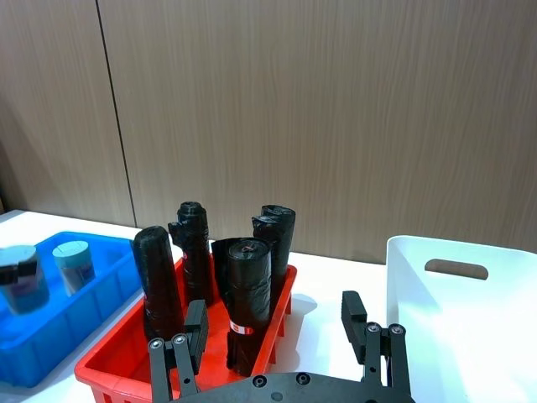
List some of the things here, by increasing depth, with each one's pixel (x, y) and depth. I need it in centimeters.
1. black plastic bag roll: [242, 268]; 32.6 cm
2. red plastic bin: [116, 369]; 35.7 cm
3. blue plastic bin: [32, 344]; 35.8 cm
4. black plastic bag roll: [163, 317]; 38.7 cm
5. black plastic bag roll: [275, 225]; 41.9 cm
6. white plastic bin: [468, 340]; 43.1 cm
7. black plastic bag roll: [190, 232]; 44.9 cm

